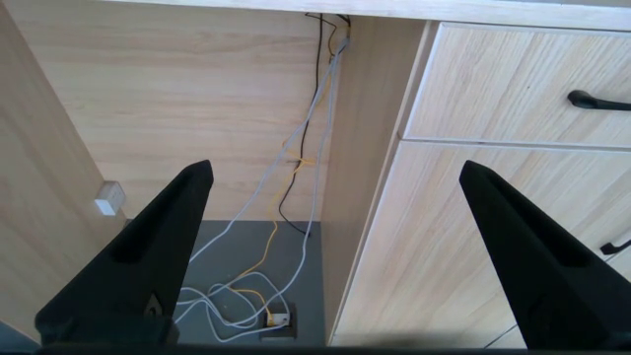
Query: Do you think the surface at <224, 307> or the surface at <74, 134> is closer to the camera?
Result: surface at <74, 134>
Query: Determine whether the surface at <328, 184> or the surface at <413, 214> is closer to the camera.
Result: surface at <413, 214>
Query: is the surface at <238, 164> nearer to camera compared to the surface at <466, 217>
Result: No.
